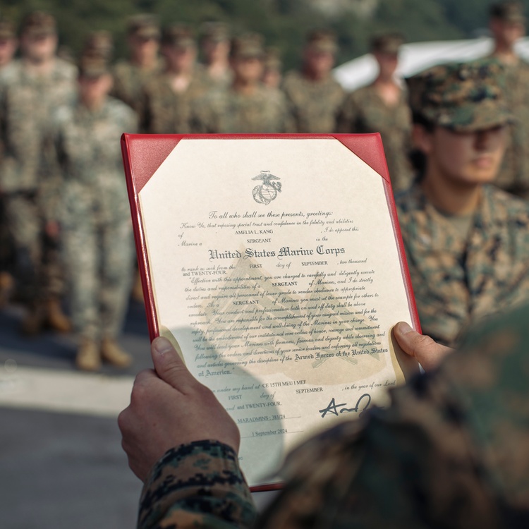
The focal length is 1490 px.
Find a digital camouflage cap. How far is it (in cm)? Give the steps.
Position in the image: (461, 96)
Opposite edges: (409, 94), (505, 97)
Span in pixels = sqrt((505 - 409)^2 + (97 - 94)^2) = 96 px
True span: about 22.0 cm
Distance from the camera = focal length * true span / span in pixels = 1490 * 22.0 / 96 = 341.5 cm
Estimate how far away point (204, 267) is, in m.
2.226
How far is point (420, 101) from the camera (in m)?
3.483
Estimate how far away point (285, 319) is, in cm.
223.3
